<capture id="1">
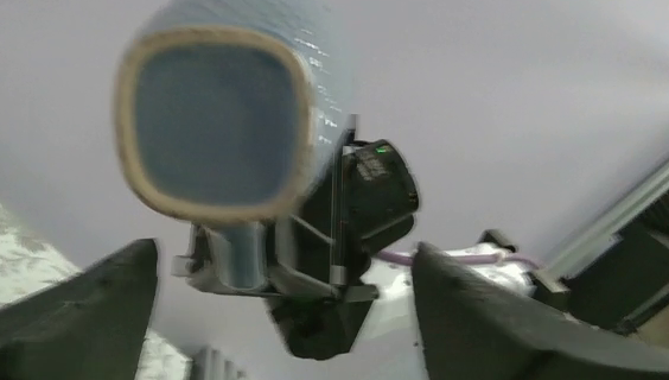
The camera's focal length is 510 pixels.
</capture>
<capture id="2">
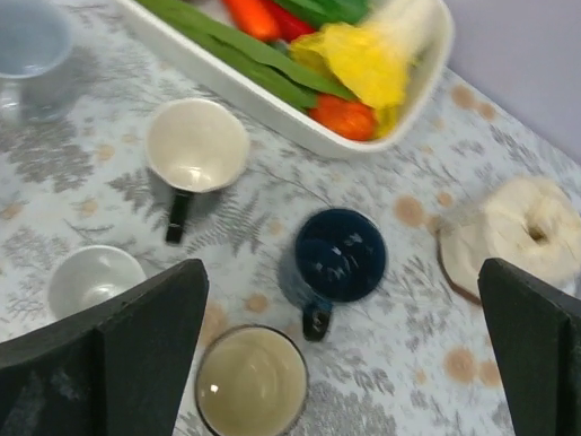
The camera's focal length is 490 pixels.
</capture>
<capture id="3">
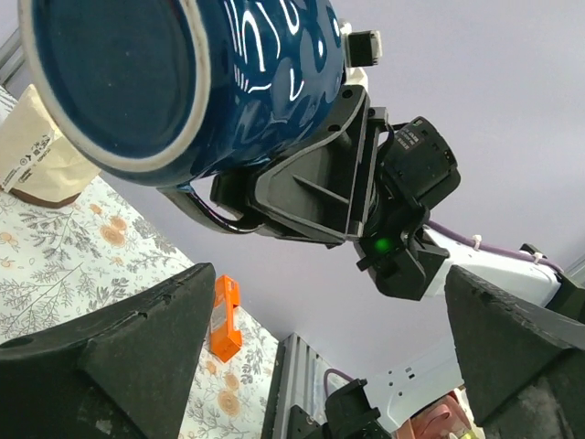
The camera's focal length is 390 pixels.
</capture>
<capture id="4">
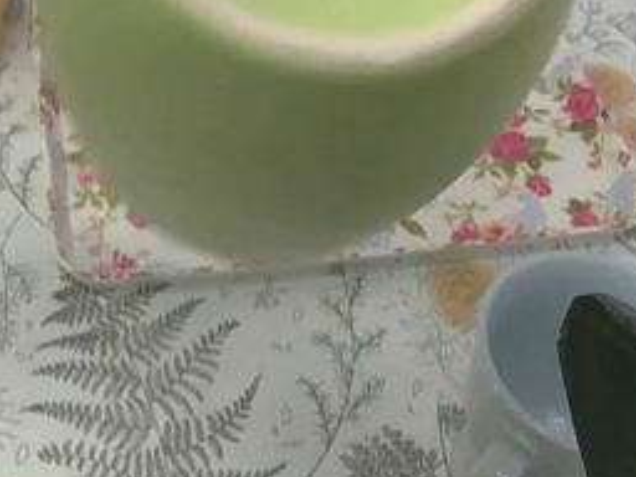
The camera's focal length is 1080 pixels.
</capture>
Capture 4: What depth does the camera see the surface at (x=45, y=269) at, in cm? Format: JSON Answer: {"result_cm": 49.1}
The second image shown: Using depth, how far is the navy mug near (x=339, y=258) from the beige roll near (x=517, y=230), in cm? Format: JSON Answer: {"result_cm": 17.8}
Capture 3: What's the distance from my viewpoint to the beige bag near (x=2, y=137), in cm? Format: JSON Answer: {"result_cm": 51.8}
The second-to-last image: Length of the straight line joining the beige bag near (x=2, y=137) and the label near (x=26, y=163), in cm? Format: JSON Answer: {"result_cm": 5.4}
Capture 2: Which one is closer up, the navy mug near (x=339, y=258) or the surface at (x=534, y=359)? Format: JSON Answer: {"result": "surface at (x=534, y=359)"}
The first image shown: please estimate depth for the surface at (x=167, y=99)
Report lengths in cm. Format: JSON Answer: {"result_cm": 10.5}
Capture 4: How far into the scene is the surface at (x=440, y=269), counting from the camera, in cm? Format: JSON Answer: {"result_cm": 52.0}
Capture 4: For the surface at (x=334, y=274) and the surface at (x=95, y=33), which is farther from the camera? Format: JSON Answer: {"result": "surface at (x=334, y=274)"}
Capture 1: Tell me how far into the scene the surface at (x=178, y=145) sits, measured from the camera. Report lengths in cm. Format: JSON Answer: {"result_cm": 10.6}
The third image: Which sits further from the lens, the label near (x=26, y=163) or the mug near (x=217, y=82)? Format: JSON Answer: {"result": "label"}
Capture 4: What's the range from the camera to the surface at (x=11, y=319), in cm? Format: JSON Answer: {"result_cm": 47.1}
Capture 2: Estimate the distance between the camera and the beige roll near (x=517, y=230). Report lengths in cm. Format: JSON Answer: {"result_cm": 45.5}
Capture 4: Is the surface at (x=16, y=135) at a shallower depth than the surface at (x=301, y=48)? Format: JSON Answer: {"result": false}
